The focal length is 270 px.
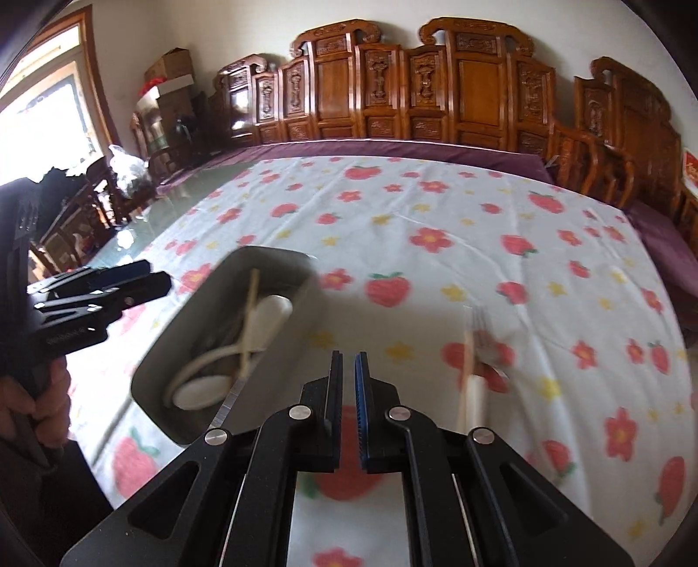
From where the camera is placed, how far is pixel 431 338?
240 mm

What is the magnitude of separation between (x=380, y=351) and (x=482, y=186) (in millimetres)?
396

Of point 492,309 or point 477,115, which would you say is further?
point 477,115

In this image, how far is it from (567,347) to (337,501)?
0.253m

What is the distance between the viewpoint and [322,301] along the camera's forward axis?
0.266 metres

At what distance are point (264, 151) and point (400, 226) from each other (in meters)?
1.215

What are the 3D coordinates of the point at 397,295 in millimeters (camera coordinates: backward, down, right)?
(-281, 2, 53)

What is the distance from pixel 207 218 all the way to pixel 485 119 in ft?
3.675

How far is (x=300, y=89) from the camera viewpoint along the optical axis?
113.4cm

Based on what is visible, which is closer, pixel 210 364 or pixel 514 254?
pixel 210 364

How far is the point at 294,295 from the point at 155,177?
68.10 inches

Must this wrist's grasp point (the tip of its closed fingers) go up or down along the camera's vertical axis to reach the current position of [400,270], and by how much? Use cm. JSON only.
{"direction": "up", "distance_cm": 6.5}

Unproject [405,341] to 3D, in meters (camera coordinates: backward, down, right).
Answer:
(-0.241, 0.044, 0.053)

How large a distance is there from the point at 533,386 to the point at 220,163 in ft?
5.370

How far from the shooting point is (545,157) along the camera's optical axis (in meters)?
0.803

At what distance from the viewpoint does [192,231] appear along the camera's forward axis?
18.69 inches

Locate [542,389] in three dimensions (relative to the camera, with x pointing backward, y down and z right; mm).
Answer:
(-181, 84, 172)

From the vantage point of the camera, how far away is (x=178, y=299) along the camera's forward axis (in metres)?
0.332

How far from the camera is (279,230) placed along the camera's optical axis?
16.12 inches

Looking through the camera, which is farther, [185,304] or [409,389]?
[185,304]

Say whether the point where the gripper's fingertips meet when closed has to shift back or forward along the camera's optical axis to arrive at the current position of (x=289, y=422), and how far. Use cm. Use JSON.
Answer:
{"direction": "back", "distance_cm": 5.9}

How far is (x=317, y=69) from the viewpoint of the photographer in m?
1.028

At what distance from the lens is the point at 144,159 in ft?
4.321

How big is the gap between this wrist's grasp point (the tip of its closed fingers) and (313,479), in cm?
11.2

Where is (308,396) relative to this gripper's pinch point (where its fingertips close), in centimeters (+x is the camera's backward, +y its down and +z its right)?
(4.3, -0.2, -1.4)

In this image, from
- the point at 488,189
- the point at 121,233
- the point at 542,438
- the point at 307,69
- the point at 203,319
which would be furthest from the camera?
the point at 307,69

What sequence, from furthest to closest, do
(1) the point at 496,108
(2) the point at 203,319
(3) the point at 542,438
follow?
(1) the point at 496,108
(2) the point at 203,319
(3) the point at 542,438
